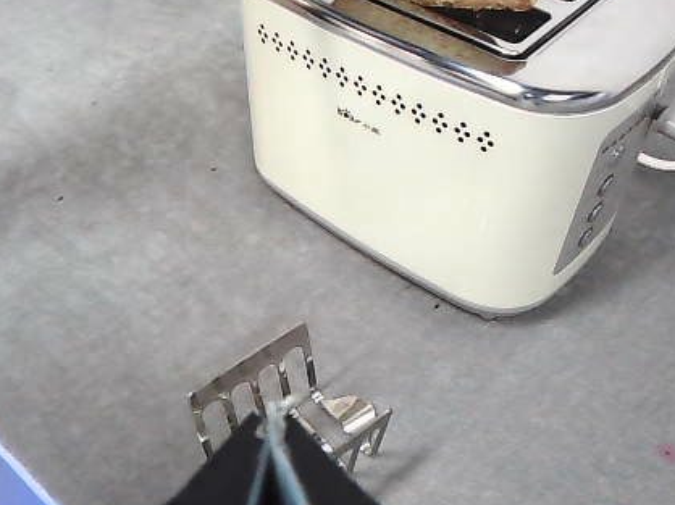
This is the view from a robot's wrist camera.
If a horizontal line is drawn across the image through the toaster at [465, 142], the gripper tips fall below it.
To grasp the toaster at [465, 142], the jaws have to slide right.
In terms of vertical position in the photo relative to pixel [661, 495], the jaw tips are further up.
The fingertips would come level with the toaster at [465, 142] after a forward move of 10.4 inches.
